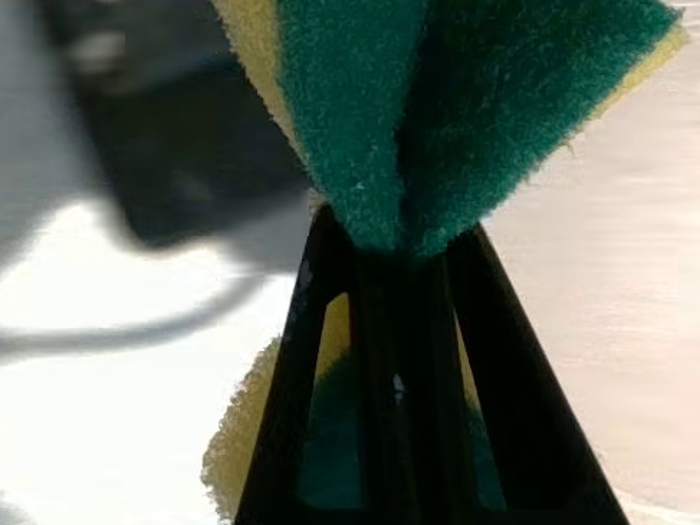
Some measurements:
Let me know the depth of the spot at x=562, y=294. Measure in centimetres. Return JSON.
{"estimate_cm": 32.4}
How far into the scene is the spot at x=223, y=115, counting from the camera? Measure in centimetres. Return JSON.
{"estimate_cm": 29.1}
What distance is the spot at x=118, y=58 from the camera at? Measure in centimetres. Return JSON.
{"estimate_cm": 27.6}
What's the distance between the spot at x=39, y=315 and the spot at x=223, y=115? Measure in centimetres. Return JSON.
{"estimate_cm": 8.4}
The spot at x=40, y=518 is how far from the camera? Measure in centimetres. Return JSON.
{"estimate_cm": 30.4}
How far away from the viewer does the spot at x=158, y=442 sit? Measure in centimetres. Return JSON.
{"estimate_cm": 31.0}
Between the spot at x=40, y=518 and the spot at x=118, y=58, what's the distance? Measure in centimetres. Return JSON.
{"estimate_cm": 15.1}
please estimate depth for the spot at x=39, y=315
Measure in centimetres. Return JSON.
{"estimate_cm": 28.6}
